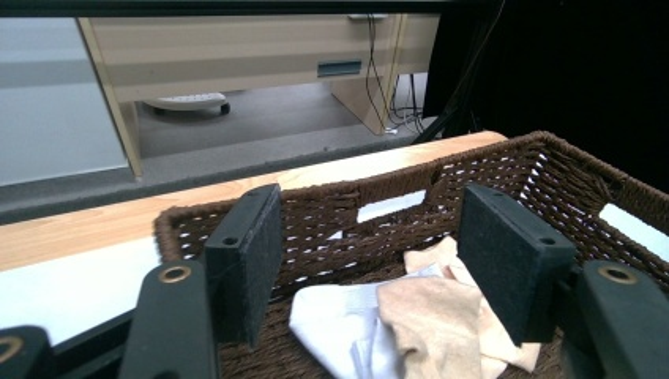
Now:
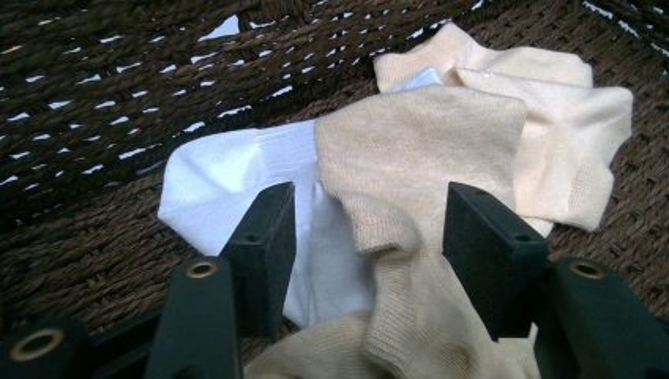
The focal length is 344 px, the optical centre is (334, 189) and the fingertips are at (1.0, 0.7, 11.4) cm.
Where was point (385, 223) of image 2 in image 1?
[411, 338]
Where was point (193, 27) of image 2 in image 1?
[324, 235]
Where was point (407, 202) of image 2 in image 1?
[421, 333]
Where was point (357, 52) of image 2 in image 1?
[395, 248]
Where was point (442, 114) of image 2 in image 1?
[439, 291]
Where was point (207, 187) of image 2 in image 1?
[313, 313]
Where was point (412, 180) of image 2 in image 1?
[424, 323]
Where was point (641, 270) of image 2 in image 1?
out of view
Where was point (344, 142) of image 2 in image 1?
[391, 299]
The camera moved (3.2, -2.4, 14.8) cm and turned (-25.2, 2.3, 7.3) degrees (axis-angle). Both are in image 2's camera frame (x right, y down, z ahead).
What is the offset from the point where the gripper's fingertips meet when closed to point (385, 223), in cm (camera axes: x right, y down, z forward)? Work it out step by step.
In image 1: (411, 338)
Lens distortion: small
Without the rotation = (411, 338) rotated by (25.2, -2.3, -7.3) degrees = (399, 169)
Disparity in y = 169 − 223 = -54 px
Pixels from centre = 169 − 189 = -20 px
Depth = (focal length × move down − pixels from centre × move ahead) ÷ disparity = (344 × (-2.4) − (-20) × 14.8) ÷ (-54) = (-825.6 − (-296)) ÷ (-54) = -529.6 ÷ (-54) = 9.8 cm
Right of the camera = (x − centre x) × depth ÷ focal length = (385 − 334) × 9.8 ÷ 344 = 1.5 cm
Down from the camera = (y − centre y) × depth ÷ focal length = (223 − 189) × 9.8 ÷ 344 = 1.0 cm
From the fingertips = (right, down, depth) − fingertips = (1.5, 1.0, 9.8) − (1.0, 0.7, 11.4) = (0.5, 0.3, -1.6) cm
If I closed now, would that point be between the fingertips? yes
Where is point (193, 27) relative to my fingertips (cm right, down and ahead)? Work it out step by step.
In image 1: (324, 235)
Lens distortion: small
Without the rotation = (324, 235) rotated by (25.2, -2.3, -7.3) degrees = (305, 82)
Disparity in x = 305 − 193 = 112 px
Pixels from centre = 305 − 334 = -29 px
Depth = (focal length × move right − pixels from centre × move ahead) ÷ disparity = (344 × 3.2 − (-29) × 14.8) ÷ 112 = (1100.8 − (-429.2)) ÷ 112 = 1530 ÷ 112 = 13.7 cm
Right of the camera = (x − centre x) × depth ÷ focal length = (193 − 334) × 13.7 ÷ 344 = -5.6 cm
Down from the camera = (y − centre y) × depth ÷ focal length = (27 − 189) × 13.7 ÷ 344 = -6.5 cm
From the fingertips = (right, down, depth) − fingertips = (-5.6, -6.5, 13.7) − (1.0, 0.7, 11.4) = (-6.6, -7.2, 2.3) cm
If I closed now, would that point be between the fingertips? no
